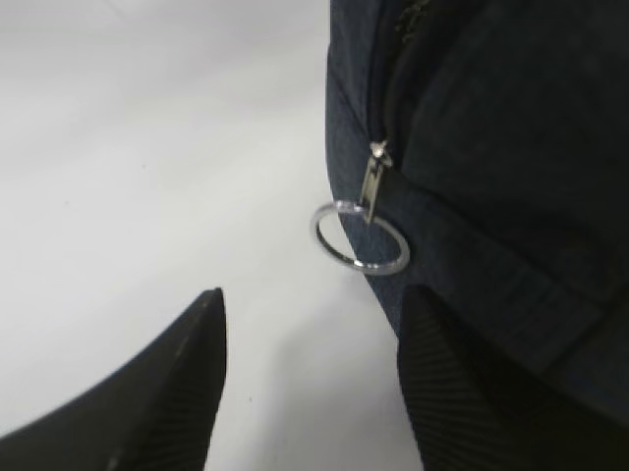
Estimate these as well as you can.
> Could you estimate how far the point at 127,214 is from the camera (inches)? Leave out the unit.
9.0
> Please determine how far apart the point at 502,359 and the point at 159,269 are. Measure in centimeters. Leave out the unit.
16.0
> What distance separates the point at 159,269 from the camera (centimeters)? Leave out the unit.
21.0
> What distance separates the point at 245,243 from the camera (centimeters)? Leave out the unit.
21.4
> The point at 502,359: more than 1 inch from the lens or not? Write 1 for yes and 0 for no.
1
